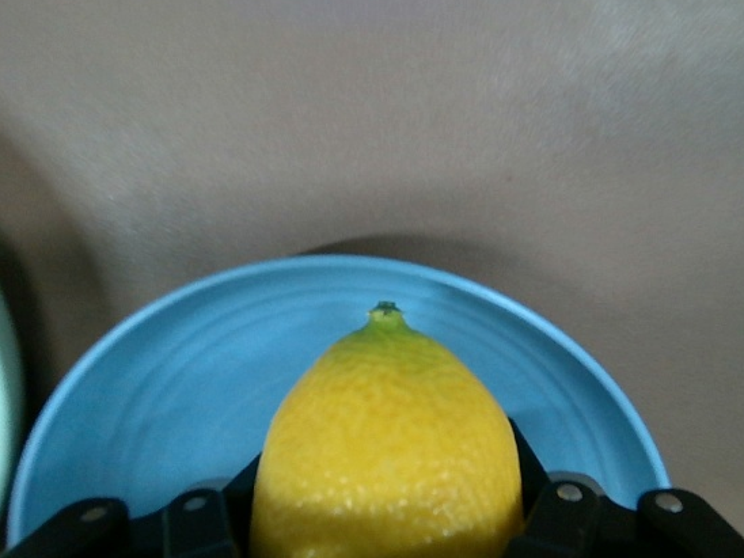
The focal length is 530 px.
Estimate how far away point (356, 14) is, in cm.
15.3
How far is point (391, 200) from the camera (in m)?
0.162
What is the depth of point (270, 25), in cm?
15.4
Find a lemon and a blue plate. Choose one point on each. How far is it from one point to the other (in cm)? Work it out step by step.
Lemon: at (388, 440), depth ≈ 10.8 cm
Blue plate: at (162, 379), depth ≈ 15.6 cm
Offset in the image plane ≈ 7.2 cm
Depth offset = 15.6 − 10.8 = 4.8 cm
Straight-line distance = √(offset in the image plane² + depth offset²) = √(7.2² + 4.8²) = 8.7 cm
